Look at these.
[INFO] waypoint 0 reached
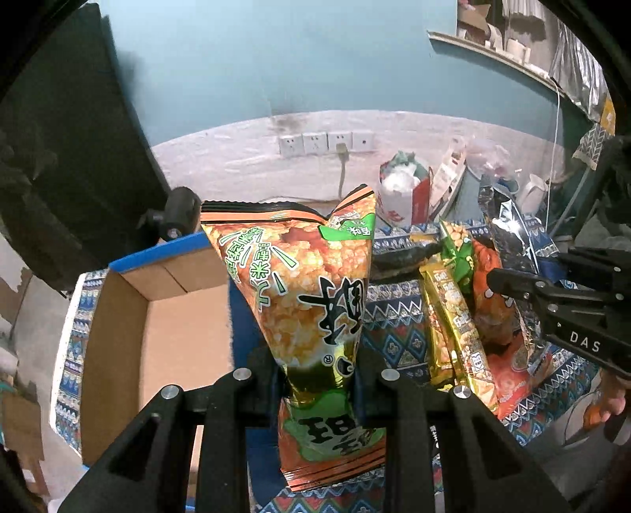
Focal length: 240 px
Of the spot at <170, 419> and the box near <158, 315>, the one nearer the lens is the spot at <170, 419>.
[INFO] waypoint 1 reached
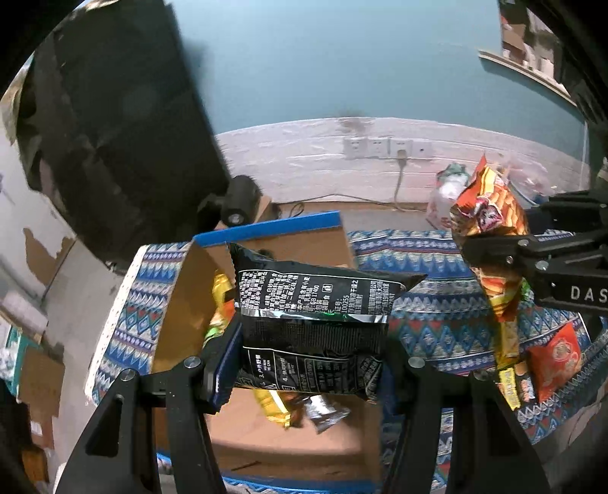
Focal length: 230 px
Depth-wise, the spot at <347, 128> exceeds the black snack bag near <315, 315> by 25.4 in.
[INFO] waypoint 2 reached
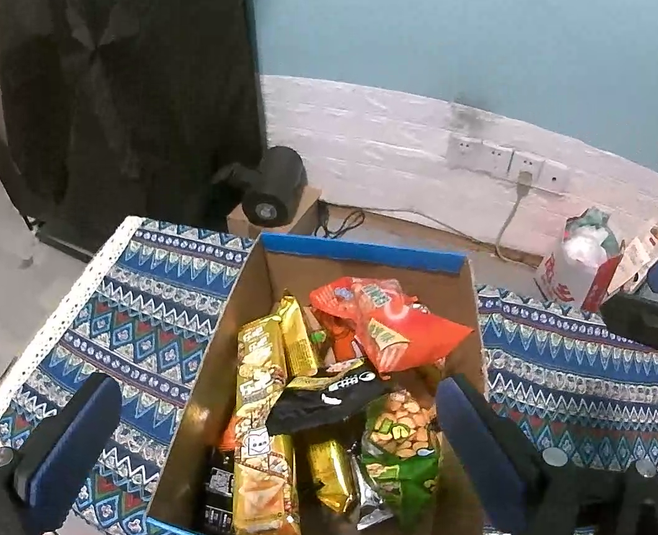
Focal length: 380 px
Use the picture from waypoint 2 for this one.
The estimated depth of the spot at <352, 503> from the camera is 11.8 in.
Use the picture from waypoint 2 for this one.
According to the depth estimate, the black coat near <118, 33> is 17.6 in from the camera.
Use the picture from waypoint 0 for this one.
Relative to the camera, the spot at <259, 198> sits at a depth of 37.8 in.
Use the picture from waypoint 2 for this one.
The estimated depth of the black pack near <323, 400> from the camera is 9.4 in.
